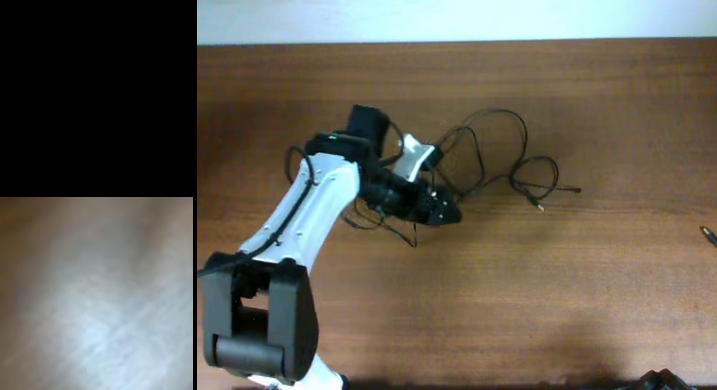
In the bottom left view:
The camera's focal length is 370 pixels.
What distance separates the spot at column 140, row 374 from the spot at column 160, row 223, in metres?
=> around 0.12 metres
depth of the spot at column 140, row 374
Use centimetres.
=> around 29 centimetres
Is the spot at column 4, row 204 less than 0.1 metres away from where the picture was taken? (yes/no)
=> no
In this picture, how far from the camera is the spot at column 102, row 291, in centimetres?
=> around 25 centimetres
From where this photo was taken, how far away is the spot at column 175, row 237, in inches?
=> around 12 inches
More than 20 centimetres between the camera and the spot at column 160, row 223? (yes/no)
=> yes
